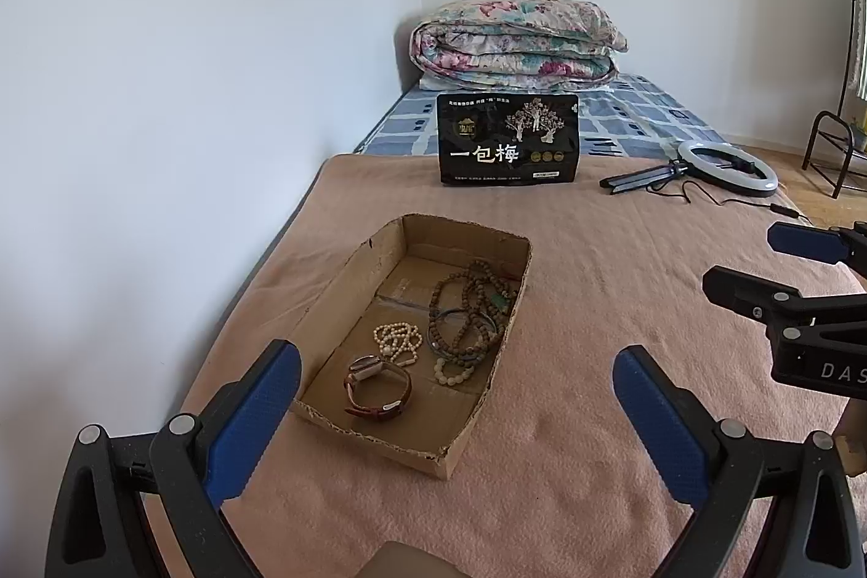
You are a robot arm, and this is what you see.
Now determine: the open cardboard tray or the folded floral quilt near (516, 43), which is farther from the camera? the folded floral quilt
Which is nearer to us in this shot, the black snack bag or the brown strap? the brown strap
Quick check: width of the black snack bag, in mm? No need to be exact. 154 mm
